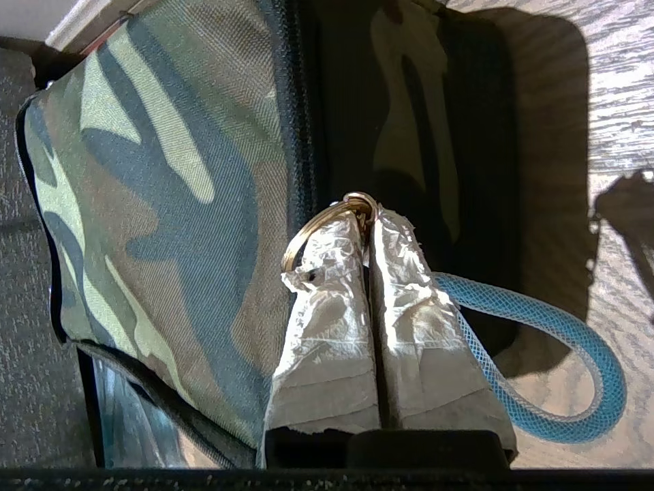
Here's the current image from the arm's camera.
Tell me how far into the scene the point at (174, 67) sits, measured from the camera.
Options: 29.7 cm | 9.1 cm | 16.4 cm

16.4 cm

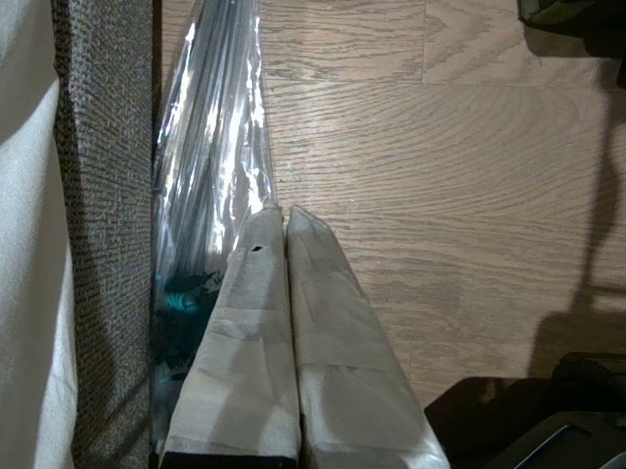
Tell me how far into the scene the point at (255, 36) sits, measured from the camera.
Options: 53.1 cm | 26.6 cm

53.1 cm

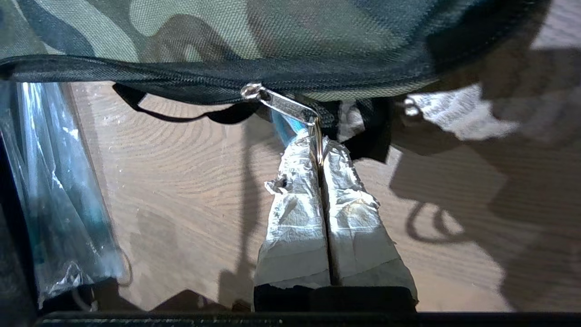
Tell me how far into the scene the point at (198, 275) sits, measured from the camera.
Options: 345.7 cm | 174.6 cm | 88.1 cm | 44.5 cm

44.5 cm

